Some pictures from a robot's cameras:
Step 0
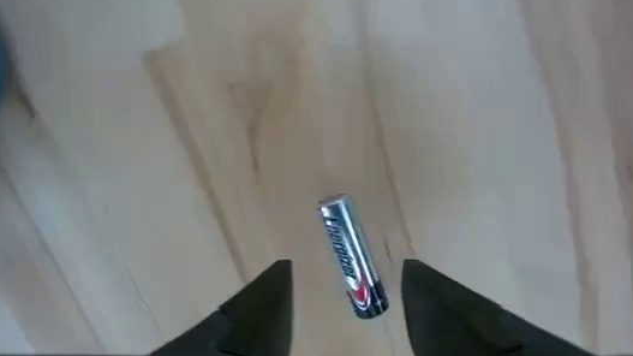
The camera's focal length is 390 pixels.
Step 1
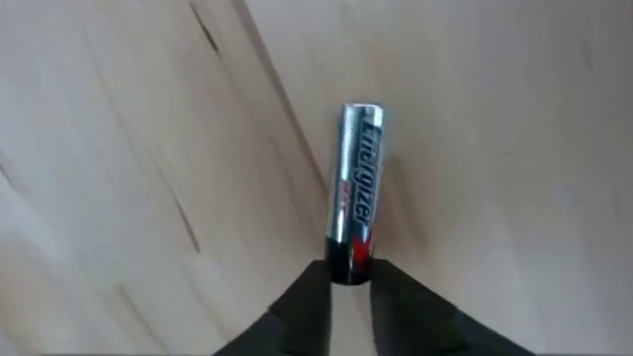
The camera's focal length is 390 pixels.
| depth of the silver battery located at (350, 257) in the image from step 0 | 15.5 centimetres |
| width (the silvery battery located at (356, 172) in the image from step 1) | 1.1 centimetres |
